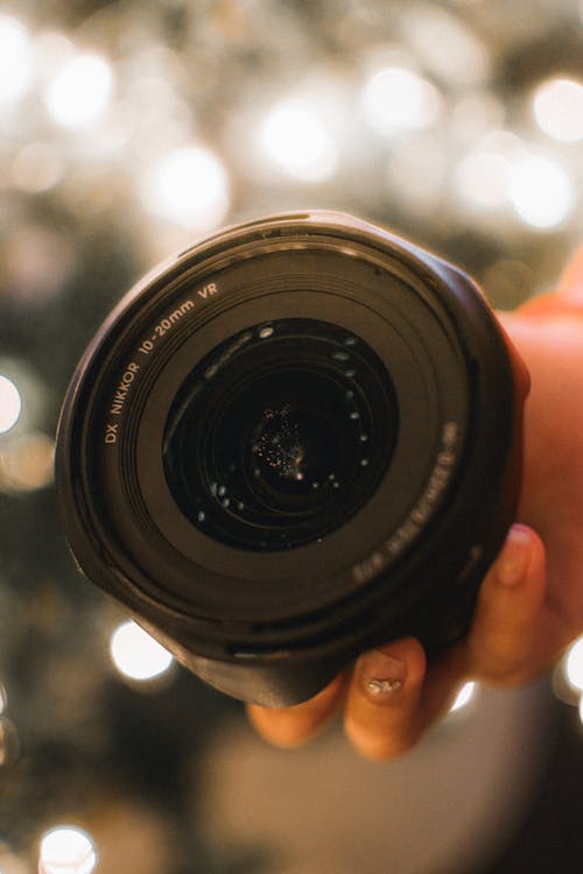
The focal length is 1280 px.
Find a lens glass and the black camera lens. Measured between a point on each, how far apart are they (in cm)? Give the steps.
Lens glass: at (280, 435), depth ≈ 23.8 cm
Black camera lens: at (292, 450), depth ≈ 23.6 cm
Difference across the image ≈ 0.4 cm
Depth difference = 23.8 − 23.6 = 0.2 cm
Distance = √(difference across the image² + depth difference²) = √(0.4² + 0.2²) = 0.4 cm
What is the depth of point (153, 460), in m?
0.231
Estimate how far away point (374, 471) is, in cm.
21.9
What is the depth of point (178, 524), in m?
0.226
